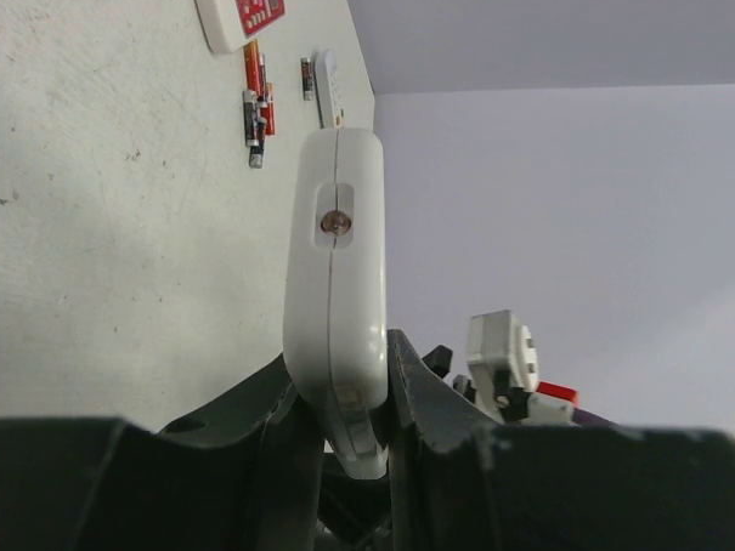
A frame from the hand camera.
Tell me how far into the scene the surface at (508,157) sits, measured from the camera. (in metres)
0.904 m.

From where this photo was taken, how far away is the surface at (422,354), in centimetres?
84.9 cm.

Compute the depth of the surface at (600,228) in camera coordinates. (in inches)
33.1 in.

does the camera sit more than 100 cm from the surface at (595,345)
Nope.

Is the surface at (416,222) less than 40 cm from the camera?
Nope.

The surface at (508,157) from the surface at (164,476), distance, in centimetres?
94.2 cm.

